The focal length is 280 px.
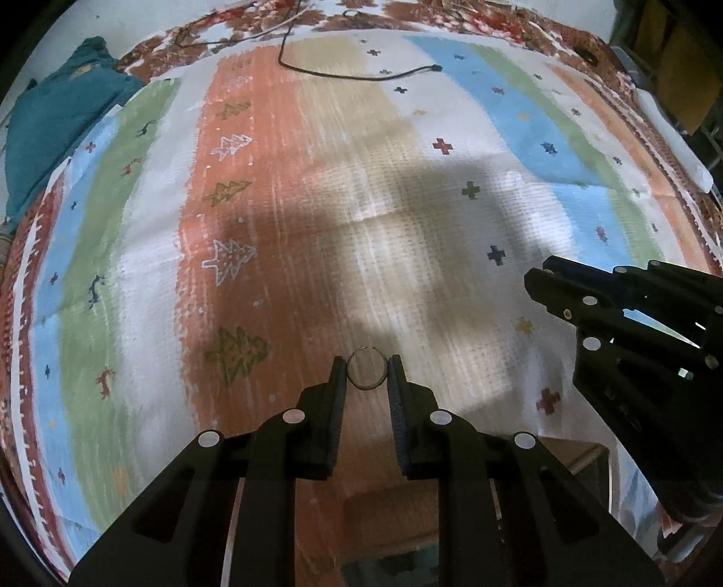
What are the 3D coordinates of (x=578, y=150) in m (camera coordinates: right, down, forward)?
(0.274, -0.190, 0.241)

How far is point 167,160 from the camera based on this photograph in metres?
0.21

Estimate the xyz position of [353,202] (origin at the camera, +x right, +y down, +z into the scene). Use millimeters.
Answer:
(-9, -70, 196)

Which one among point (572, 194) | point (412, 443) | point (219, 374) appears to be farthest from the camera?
point (572, 194)

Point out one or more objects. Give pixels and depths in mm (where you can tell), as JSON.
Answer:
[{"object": "striped cloth", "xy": [316, 203], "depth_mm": 194}, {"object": "thin metal ring", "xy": [366, 373]}, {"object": "black cable", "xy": [352, 76]}]

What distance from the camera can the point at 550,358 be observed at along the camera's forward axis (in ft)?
0.54

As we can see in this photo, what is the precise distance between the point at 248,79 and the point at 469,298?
37.1cm

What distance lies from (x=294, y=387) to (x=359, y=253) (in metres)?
0.10

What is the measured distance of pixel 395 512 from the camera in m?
0.13

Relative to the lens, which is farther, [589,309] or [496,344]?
[496,344]

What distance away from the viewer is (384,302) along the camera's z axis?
17.5cm

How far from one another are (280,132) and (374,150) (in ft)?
0.31

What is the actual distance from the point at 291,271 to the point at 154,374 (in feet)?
0.41

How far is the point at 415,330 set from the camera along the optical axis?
17.1cm

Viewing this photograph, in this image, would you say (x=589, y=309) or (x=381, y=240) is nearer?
(x=589, y=309)

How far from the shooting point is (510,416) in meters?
0.15

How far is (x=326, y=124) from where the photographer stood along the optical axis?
225mm

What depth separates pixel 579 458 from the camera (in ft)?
0.45
